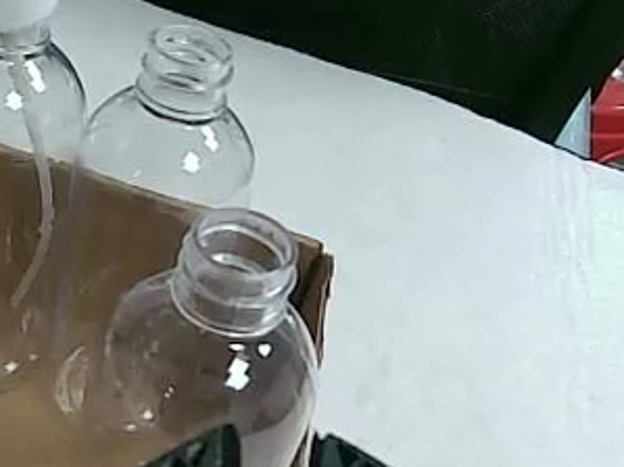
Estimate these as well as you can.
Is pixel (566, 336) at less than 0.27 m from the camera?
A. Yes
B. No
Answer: B
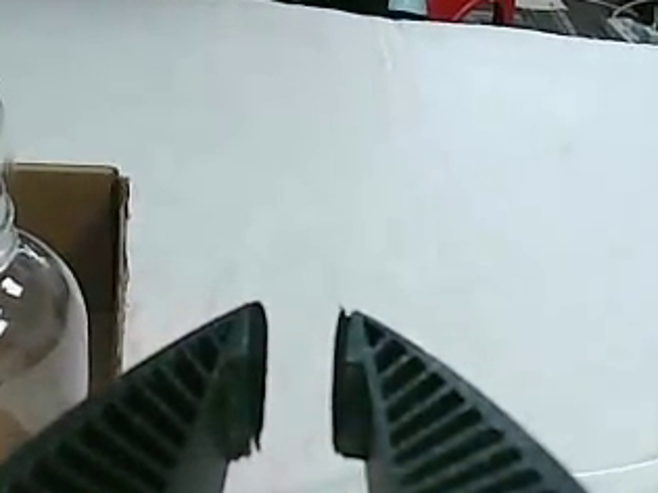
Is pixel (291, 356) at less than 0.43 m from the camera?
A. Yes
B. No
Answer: A
